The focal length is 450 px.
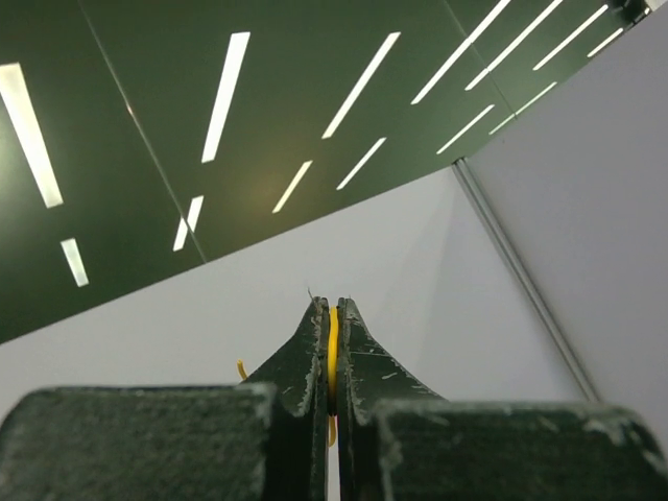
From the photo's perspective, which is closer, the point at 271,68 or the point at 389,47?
the point at 271,68

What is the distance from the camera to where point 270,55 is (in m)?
2.361

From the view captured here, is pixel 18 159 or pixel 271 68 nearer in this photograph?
pixel 18 159

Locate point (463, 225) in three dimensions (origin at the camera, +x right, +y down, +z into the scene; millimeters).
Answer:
(313, -59, 1087)

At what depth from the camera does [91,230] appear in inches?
110.65

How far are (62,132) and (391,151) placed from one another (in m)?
2.749

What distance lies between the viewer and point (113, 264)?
331.3cm

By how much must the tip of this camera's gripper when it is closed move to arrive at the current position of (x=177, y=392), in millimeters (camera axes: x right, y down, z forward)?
(-15, -6, -107)

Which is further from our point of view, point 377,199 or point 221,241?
point 221,241

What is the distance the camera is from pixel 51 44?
1.650 metres

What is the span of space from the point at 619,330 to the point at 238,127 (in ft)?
7.659

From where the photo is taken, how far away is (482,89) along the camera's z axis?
12.963 feet

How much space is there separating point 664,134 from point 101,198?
2654 millimetres

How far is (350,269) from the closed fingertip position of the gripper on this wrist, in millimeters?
787

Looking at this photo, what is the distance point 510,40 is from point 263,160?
208.0cm

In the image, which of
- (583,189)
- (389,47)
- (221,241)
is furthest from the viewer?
(221,241)

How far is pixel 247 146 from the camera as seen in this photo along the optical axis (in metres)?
2.949

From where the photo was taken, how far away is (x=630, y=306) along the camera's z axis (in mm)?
913

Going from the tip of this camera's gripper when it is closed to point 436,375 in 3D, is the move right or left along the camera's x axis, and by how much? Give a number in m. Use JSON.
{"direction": "right", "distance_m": 0.019}

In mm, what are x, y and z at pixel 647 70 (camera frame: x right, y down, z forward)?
(527, -302, 748)

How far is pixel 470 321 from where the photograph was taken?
100.9 cm

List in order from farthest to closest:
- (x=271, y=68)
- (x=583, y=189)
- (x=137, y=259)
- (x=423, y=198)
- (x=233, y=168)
(x=137, y=259), (x=233, y=168), (x=271, y=68), (x=423, y=198), (x=583, y=189)

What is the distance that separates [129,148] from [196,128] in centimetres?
37.6

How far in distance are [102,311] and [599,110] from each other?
3.111ft

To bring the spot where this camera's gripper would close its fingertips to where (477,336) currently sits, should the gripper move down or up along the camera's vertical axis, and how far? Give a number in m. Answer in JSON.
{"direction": "down", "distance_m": 0.172}

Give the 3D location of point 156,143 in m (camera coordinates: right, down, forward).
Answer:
(-0.979, -0.589, 2.471)

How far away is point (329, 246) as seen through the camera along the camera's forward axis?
934 millimetres
